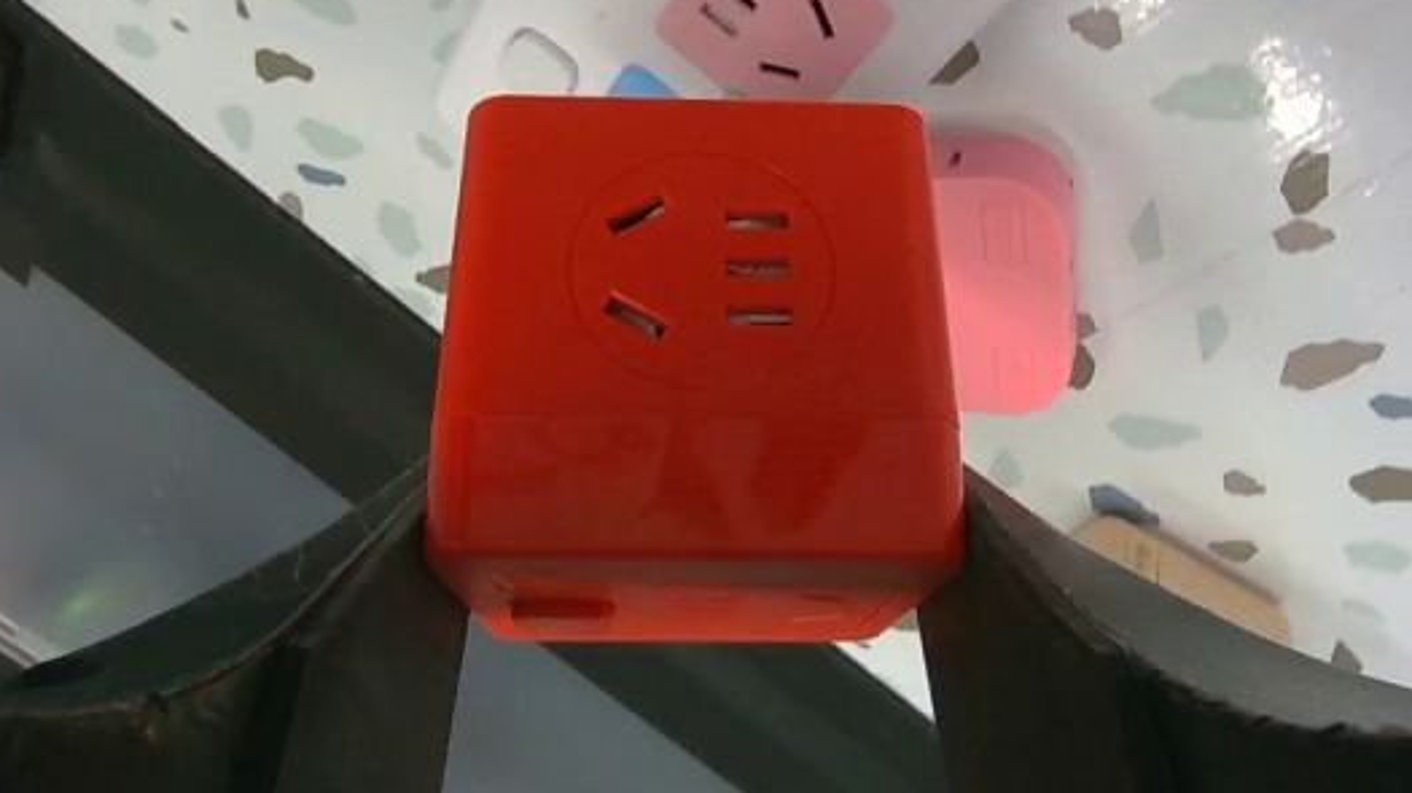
Input: Using column numbers that increase to the right, is the column of the red plastic cube plug the bigger number compared with the pink socket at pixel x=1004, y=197?
Output: No.
Input: If the picture were reflected across its vertical centre line, is the red plastic cube plug then to the left or right of the pink socket?
Output: Right.
Input: With image rows numbered from the top starting at zero, is the row number of the red plastic cube plug larger than that of the pink socket?
Output: Yes.
Input: Scanning the photo from top to bottom, do you reach the pink socket before the red plastic cube plug?
Output: Yes.
